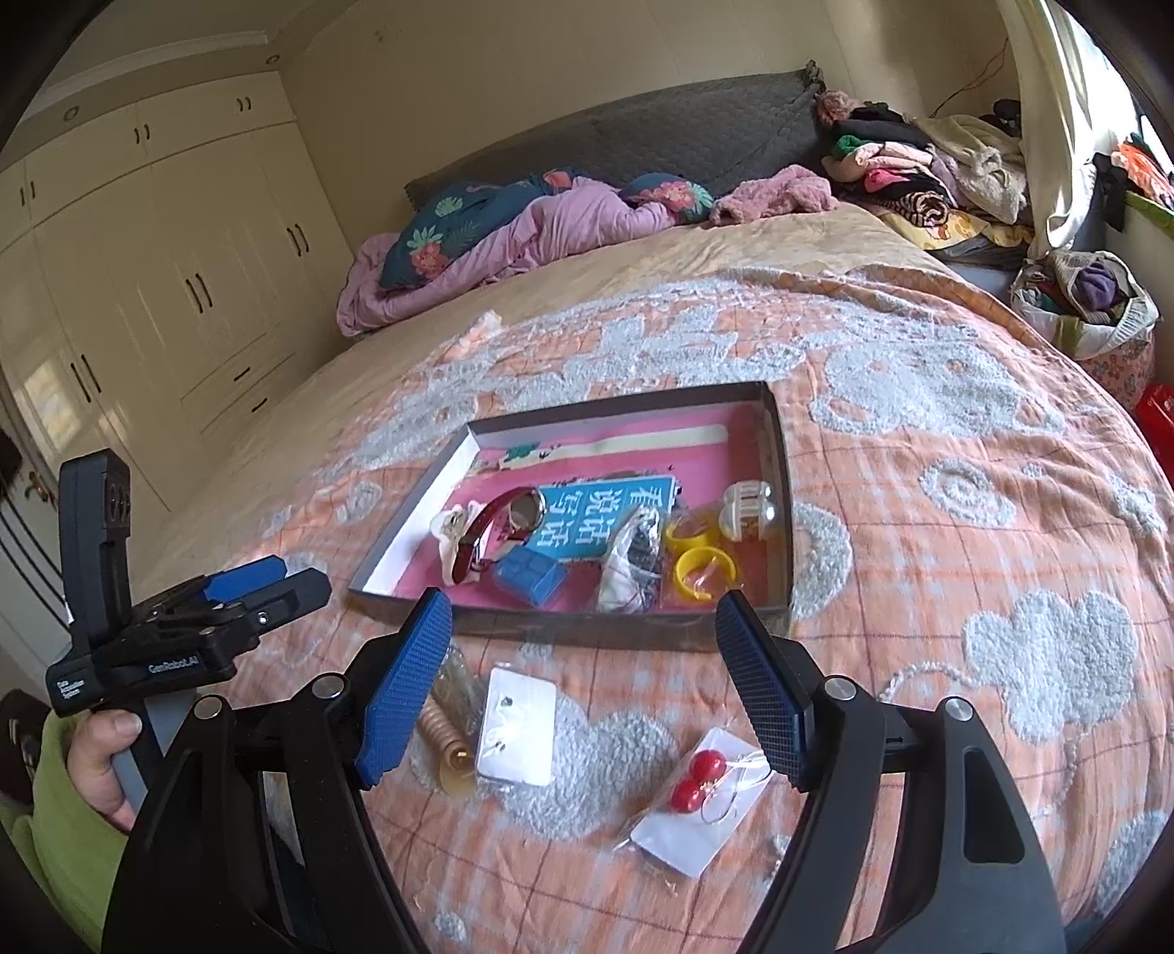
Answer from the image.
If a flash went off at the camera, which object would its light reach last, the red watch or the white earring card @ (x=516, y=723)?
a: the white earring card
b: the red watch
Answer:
b
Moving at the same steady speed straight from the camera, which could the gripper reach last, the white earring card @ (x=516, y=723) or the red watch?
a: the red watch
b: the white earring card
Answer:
a
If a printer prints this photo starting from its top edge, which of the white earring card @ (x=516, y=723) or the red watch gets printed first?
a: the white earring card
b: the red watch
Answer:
b
